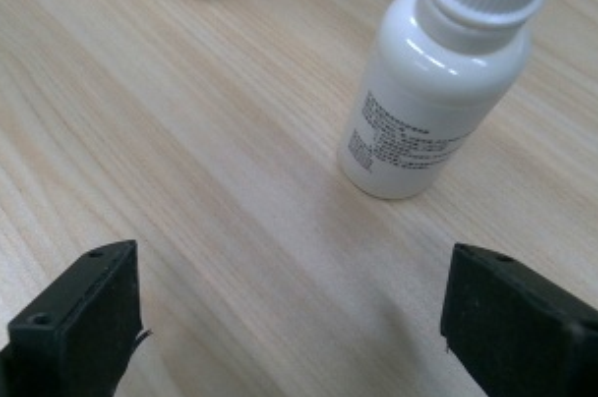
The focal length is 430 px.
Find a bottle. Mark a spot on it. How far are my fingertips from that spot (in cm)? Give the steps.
Where the fingertips would meet: pixel (282, 266), depth ≈ 11.2 cm
Bottle: pixel (423, 95), depth ≈ 8.7 cm
Forward = object depth - fingertip depth = 8.7 - 11.2 = -2.5 cm
Right of the fingertips ≈ 2.7 cm
Down from the fingertips ≈ -3.7 cm
Distance = √(forward² + right² + down²) = √((-2.5)² + 2.7² + (-3.7)²) = 5.2 cm
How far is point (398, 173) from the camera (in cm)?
11.4
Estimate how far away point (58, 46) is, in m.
0.148
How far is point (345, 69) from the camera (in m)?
0.146
